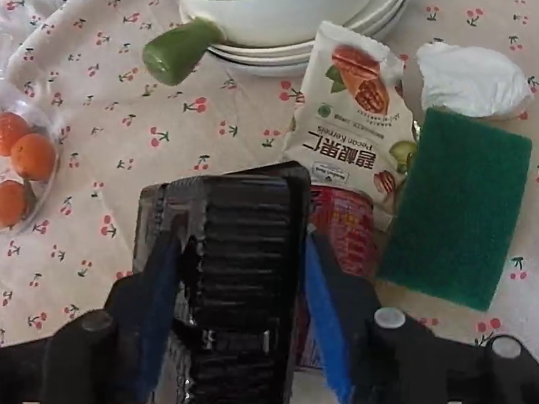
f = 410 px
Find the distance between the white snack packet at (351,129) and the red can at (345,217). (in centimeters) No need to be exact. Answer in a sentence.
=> The distance separating the white snack packet at (351,129) and the red can at (345,217) is roughly 7cm.
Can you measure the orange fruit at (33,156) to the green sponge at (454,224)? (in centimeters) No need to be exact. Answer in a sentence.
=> The 3D distance between the orange fruit at (33,156) and the green sponge at (454,224) comes to 29cm.
